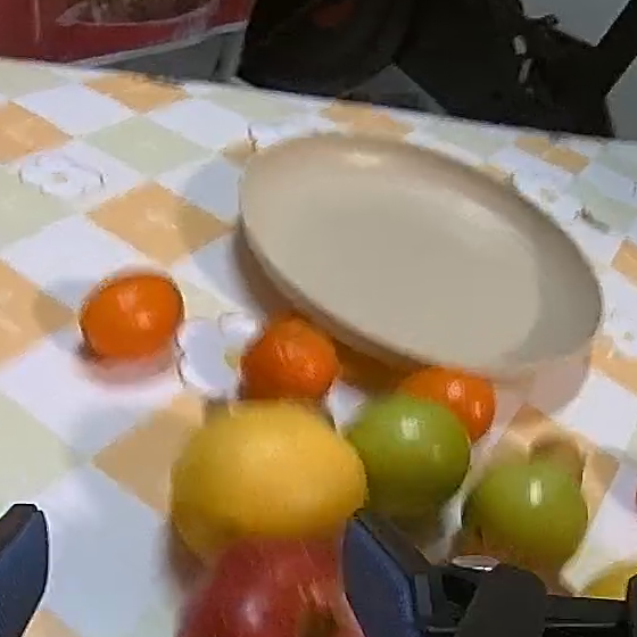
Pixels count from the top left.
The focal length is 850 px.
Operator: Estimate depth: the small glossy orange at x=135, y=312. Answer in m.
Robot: 0.331
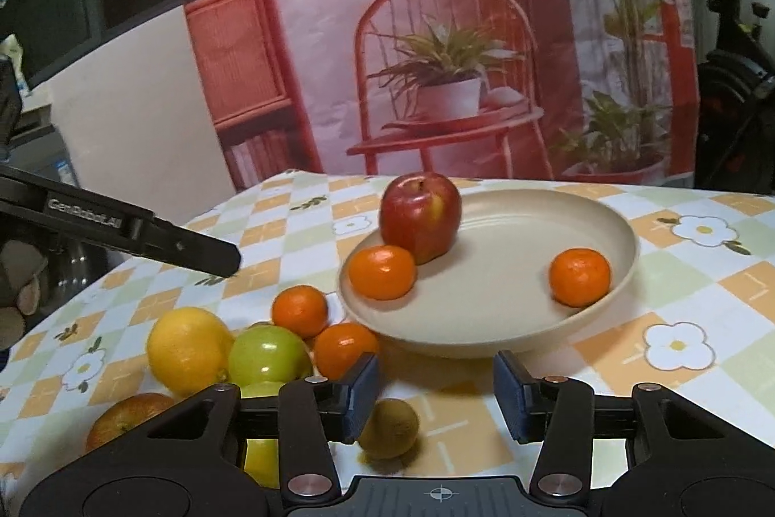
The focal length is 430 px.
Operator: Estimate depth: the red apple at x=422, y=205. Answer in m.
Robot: 0.287
